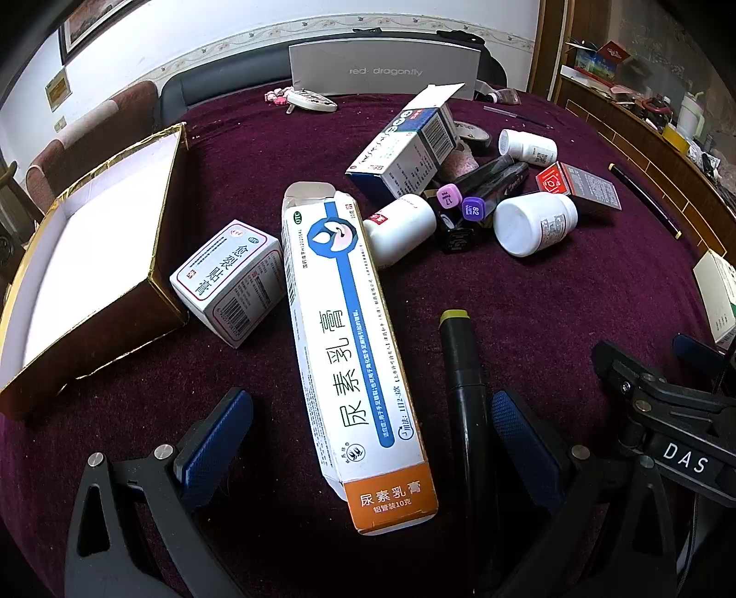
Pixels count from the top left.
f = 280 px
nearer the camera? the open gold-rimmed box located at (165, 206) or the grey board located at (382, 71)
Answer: open gold-rimmed box
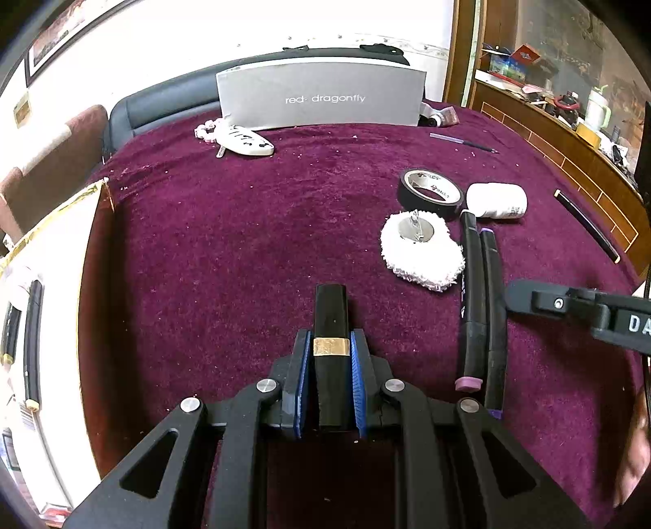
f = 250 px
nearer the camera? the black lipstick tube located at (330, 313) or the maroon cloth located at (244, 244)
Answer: black lipstick tube
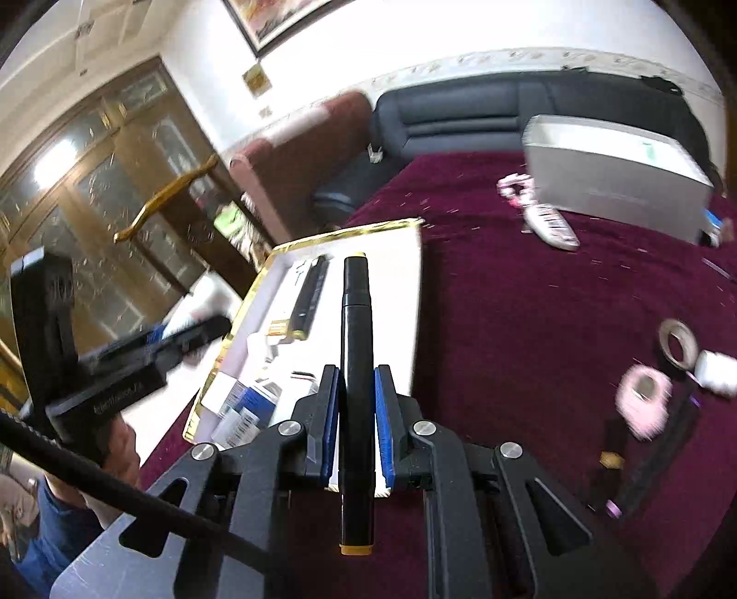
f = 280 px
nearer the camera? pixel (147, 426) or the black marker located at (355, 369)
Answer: black marker located at (355, 369)
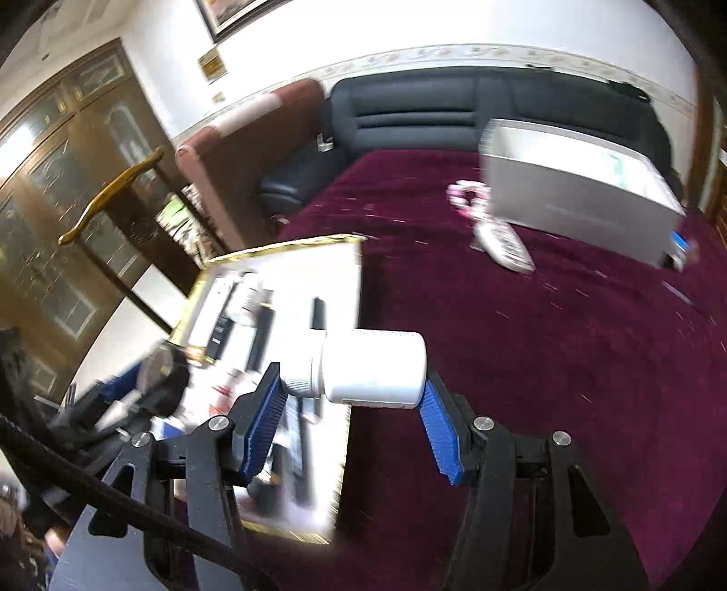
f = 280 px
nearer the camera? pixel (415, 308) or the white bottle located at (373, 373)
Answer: white bottle located at (373, 373)
